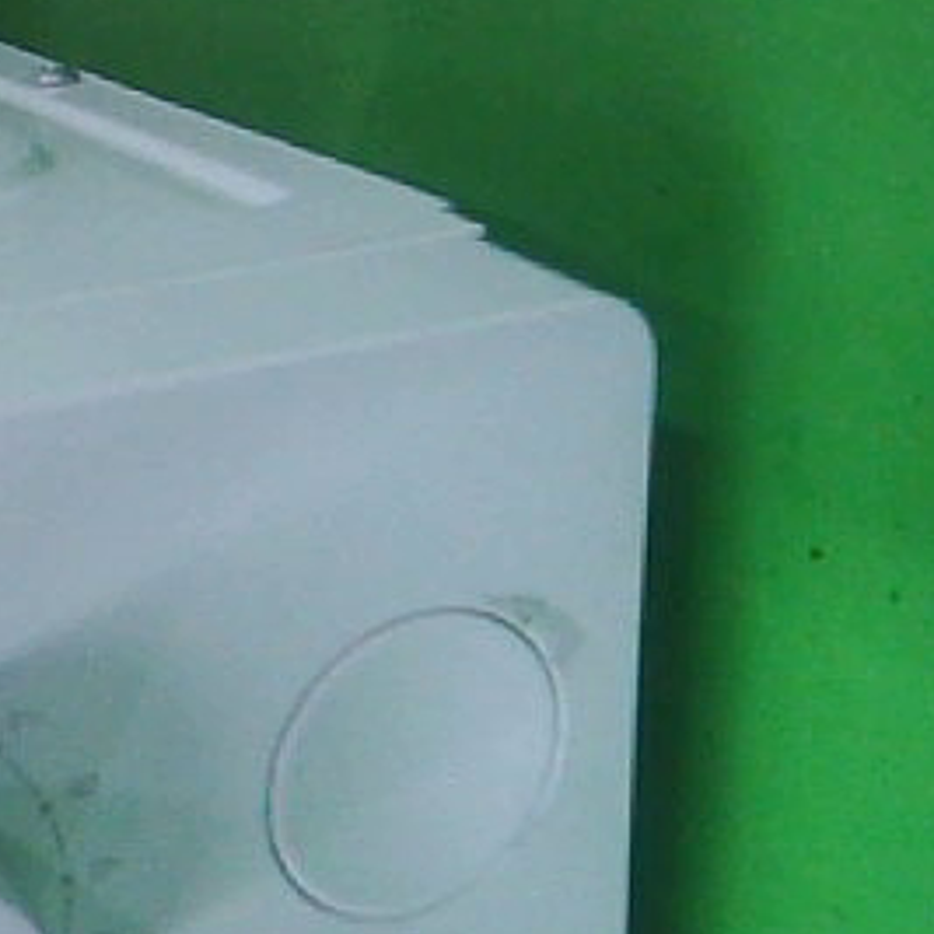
object width the round button (cm) ... 3
camera range to the round button (cm) ... 17
